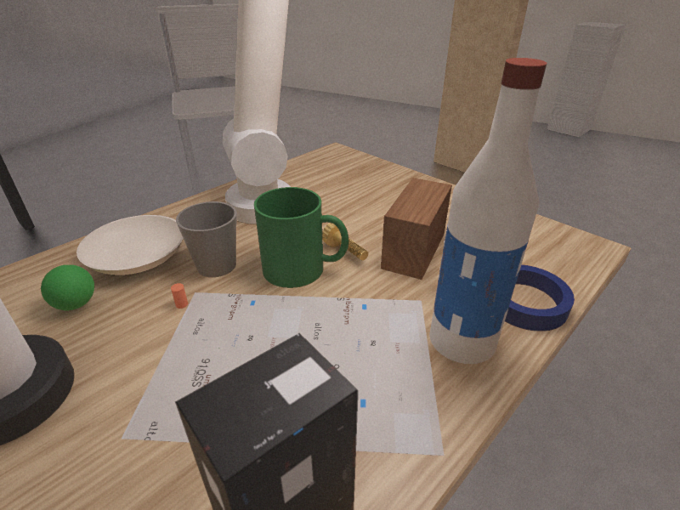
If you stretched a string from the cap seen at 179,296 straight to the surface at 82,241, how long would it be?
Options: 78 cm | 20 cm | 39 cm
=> 20 cm
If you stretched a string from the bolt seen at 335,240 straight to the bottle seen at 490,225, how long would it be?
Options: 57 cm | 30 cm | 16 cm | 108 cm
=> 30 cm
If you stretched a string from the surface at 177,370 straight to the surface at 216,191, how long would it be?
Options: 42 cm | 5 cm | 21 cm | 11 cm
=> 42 cm
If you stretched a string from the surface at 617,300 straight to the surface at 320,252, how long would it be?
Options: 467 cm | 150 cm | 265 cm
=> 150 cm
